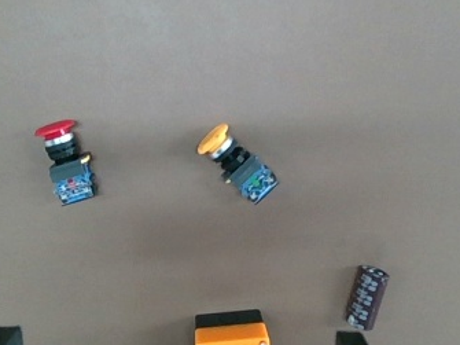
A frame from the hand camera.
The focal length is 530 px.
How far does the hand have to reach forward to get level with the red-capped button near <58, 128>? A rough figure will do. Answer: Around 0.35 m forward.
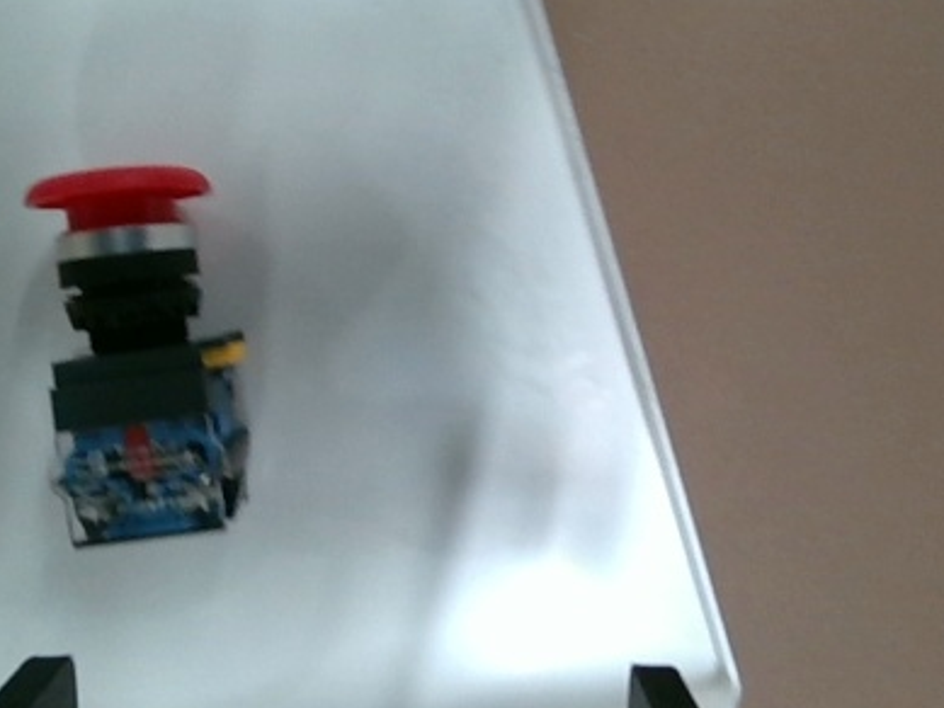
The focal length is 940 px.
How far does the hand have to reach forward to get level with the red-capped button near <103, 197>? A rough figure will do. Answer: Around 0.05 m forward.
